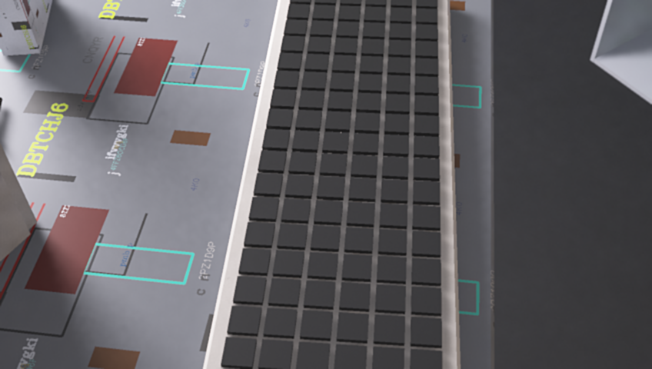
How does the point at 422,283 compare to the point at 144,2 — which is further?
the point at 144,2

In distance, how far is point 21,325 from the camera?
438 millimetres

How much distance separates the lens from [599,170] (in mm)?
1502

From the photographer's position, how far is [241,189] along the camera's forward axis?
482 mm

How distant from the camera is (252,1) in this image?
2.064 feet

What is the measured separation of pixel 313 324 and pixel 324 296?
18 millimetres

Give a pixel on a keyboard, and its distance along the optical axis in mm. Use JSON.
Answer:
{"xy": [347, 197], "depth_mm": 476}

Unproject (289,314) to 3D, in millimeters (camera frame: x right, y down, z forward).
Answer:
(-19, 69, 419)

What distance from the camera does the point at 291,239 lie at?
1.482 ft

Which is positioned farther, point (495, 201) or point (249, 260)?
point (495, 201)

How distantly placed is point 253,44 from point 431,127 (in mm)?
163

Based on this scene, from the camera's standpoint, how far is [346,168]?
49.1cm

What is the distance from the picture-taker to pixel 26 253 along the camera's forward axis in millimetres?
470

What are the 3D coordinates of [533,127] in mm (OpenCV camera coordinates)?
(411, -114, 1580)

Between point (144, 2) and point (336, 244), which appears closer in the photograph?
point (336, 244)

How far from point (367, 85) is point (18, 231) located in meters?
0.239

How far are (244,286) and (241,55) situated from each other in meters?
0.216

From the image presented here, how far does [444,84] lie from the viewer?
0.540 meters
